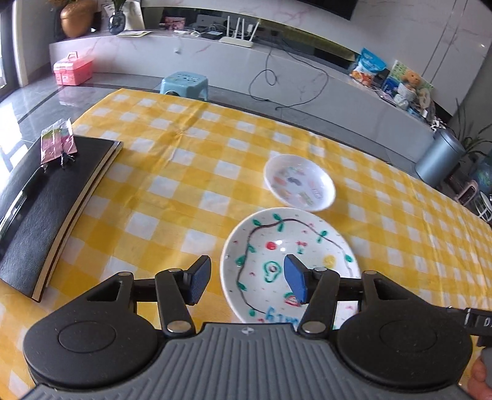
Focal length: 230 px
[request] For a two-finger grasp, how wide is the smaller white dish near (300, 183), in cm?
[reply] The smaller white dish near (300, 183) has a width of 9.8 centimetres.
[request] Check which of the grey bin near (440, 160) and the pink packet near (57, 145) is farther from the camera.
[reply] Between the pink packet near (57, 145) and the grey bin near (440, 160), the one that lies farther from the camera is the grey bin.
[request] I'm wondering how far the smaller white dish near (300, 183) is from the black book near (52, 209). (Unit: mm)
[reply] The 3D distance between the black book near (52, 209) and the smaller white dish near (300, 183) comes to 296 millimetres.
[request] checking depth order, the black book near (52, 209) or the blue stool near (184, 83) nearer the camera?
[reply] Comparing the black book near (52, 209) with the blue stool near (184, 83), the nearer to the camera is the black book.
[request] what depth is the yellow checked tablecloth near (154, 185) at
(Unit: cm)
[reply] In this image, the depth of the yellow checked tablecloth near (154, 185) is roughly 24.5 centimetres.
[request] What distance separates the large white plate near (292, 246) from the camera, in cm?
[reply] The distance from the camera to the large white plate near (292, 246) is 23.0 centimetres.
